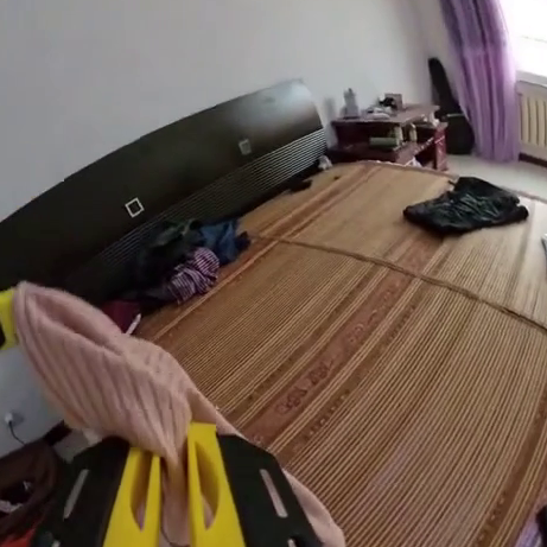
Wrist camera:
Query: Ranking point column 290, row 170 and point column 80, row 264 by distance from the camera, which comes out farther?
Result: point column 290, row 170
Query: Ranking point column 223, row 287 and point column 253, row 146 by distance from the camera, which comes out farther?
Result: point column 253, row 146
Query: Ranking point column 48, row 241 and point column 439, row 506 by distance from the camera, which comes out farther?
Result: point column 48, row 241
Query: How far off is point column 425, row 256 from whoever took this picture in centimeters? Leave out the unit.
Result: 98.1
